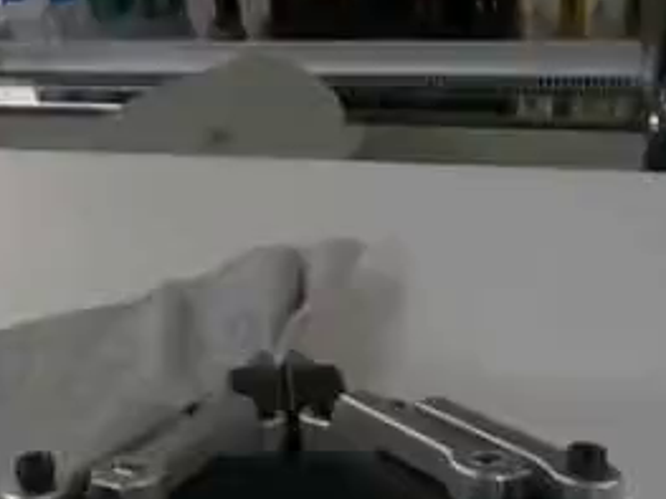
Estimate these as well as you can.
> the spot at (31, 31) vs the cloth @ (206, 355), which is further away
spot at (31, 31)
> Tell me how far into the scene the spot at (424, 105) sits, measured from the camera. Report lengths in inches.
42.0
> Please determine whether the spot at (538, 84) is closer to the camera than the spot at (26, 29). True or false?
true
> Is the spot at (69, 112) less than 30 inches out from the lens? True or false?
false
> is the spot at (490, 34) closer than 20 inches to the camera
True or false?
false
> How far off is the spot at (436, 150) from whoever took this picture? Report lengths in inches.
41.6
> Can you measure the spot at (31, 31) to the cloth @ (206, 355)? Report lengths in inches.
42.6
